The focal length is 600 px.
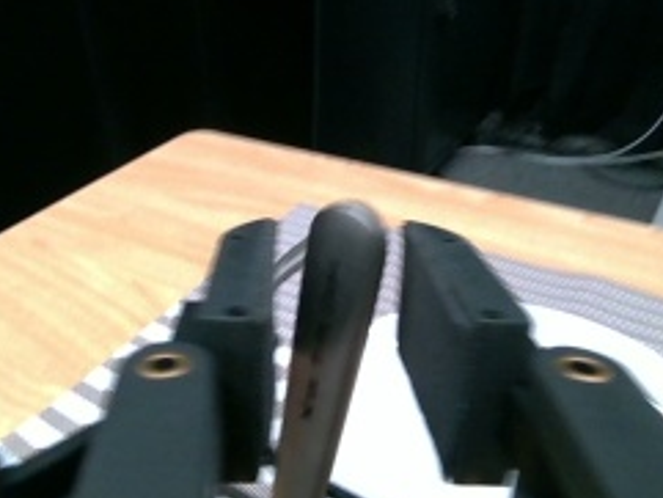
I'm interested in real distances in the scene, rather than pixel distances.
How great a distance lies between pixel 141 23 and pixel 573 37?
1306 millimetres

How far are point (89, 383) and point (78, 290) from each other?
0.097 meters

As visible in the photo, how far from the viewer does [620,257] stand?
1.391 feet

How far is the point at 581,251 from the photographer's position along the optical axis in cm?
43.2

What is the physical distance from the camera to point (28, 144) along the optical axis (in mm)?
1226

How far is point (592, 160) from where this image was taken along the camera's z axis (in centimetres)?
190.4

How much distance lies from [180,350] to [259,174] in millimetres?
486

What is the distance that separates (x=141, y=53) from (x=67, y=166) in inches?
13.12

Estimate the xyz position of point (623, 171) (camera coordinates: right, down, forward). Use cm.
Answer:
(87.1, -23.3, 185.2)

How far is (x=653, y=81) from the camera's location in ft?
5.965

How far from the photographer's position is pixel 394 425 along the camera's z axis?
30.3cm

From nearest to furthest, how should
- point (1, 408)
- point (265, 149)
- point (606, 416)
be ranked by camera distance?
1. point (606, 416)
2. point (1, 408)
3. point (265, 149)

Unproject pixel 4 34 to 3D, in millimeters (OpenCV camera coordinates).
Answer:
(-645, -423, 1113)

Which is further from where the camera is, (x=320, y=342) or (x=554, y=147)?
(x=554, y=147)

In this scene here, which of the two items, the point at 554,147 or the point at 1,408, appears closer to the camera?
the point at 1,408

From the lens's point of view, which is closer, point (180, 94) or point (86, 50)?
point (86, 50)

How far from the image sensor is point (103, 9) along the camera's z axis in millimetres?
1289

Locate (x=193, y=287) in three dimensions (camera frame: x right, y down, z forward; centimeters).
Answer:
(-9.6, 2.7, 41.1)

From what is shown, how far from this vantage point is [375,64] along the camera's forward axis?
1.508 meters

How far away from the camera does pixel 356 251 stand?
0.078 metres

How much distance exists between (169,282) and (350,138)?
1.270 meters

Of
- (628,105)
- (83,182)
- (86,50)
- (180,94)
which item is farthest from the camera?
(628,105)

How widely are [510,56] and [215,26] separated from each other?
1.072 m
